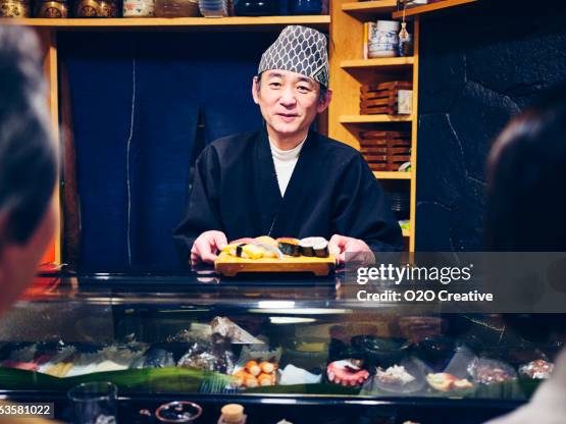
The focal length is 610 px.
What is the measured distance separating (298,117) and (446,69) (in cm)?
160

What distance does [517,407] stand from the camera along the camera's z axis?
1697mm

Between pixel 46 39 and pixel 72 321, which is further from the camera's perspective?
pixel 46 39

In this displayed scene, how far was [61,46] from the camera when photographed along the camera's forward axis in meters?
4.99

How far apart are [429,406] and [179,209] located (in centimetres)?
364

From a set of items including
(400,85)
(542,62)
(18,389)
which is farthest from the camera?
(400,85)

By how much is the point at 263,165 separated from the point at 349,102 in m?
1.78

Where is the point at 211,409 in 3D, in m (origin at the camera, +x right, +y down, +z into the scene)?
(-0.21, 0.57, 1.75)

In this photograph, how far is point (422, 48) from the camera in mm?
4331

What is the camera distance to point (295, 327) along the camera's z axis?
1.84 m

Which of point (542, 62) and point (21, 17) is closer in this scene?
point (542, 62)

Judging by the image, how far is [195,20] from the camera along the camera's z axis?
180 inches

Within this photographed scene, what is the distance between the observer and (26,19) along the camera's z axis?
4636 millimetres

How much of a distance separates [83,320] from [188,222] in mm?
1268

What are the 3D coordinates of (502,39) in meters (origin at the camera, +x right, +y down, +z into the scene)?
(1.36, -1.07, 3.74)

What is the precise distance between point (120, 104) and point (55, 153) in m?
4.61

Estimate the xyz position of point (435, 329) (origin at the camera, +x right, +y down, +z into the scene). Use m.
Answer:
(0.49, 0.37, 1.92)

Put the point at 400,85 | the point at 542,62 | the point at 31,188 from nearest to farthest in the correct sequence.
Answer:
the point at 31,188 < the point at 542,62 < the point at 400,85

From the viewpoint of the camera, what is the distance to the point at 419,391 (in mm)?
1768

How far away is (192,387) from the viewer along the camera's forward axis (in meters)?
1.82

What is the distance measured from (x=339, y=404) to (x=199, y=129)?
360cm

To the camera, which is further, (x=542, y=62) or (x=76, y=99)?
(x=76, y=99)

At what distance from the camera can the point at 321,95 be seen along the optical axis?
318 cm
